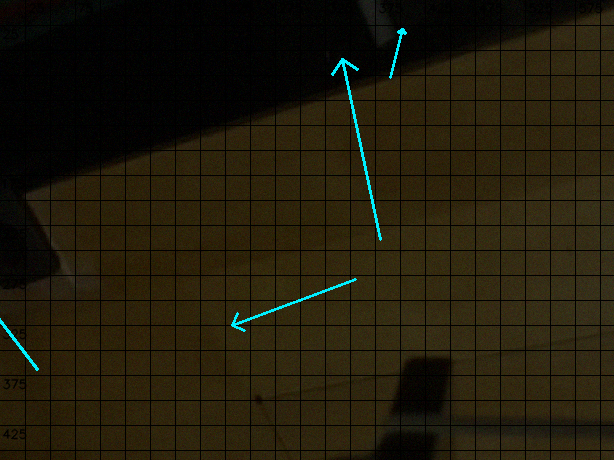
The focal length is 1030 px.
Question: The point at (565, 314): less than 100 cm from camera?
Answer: Yes.

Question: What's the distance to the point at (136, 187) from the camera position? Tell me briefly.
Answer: Somewhere near 55.2 cm.

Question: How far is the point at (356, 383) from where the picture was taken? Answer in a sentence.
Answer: It's about 54.3 cm away.

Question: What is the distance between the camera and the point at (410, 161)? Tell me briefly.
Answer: Maybe 47.1 cm.

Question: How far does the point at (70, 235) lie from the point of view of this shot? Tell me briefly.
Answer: 58.6 cm.

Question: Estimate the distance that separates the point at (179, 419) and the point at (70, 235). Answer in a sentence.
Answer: My estimate is 12.0 cm.

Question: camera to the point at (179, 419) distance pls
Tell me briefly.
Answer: Depth: 61.3 cm.

